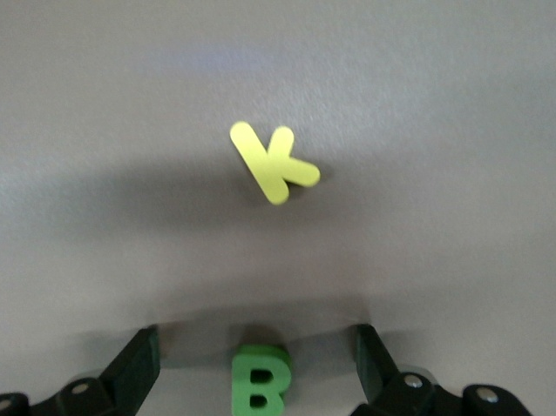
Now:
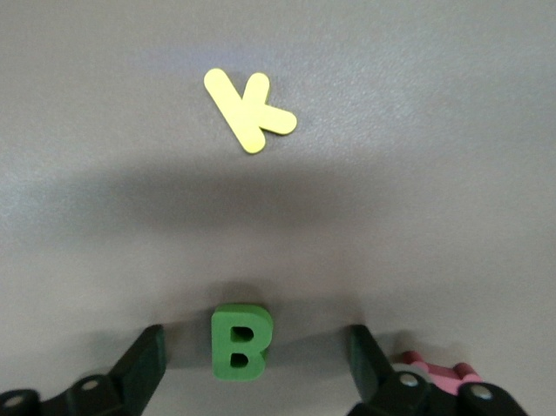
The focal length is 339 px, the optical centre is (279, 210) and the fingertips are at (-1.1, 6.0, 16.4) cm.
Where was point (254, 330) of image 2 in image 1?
[273, 373]
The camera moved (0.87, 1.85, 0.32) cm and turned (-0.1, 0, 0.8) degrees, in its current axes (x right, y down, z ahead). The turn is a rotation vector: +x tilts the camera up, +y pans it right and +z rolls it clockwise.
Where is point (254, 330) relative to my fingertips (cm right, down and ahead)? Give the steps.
Match in image 1: (273, 373)
Lens distortion: small
Corrected for the turn = (273, 373) rotated by (0.1, 0, -0.8) degrees = (275, 372)
Parallax in y = 372 − 330 = 42 px
Pixels from centre = 372 − 210 = 162 px
Depth = (focal length × move down − pixels from centre × move ahead) ÷ parallax = (339 × 1.85 − 162 × 0.32) ÷ 42 = (627.15 − 51.84) ÷ 42 = 575.31 ÷ 42 = 13.7 cm
Right of the camera = (x − centre x) × depth ÷ focal length = (254 − 279) × 13.7 ÷ 339 = -1.0 cm
Down from the camera = (y − centre y) × depth ÷ focal length = (330 − 210) × 13.7 ÷ 339 = 4.8 cm
From the fingertips = (right, down, depth) − fingertips = (-1.0, 4.8, 13.7) − (-1.1, 6.0, 16.4) = (0.1, -1.2, -2.7) cm
Between the fingers? maybe
